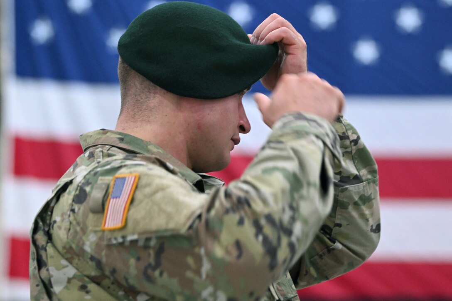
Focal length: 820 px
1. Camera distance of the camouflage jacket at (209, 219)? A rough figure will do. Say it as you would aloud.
one hundred twenty-two centimetres
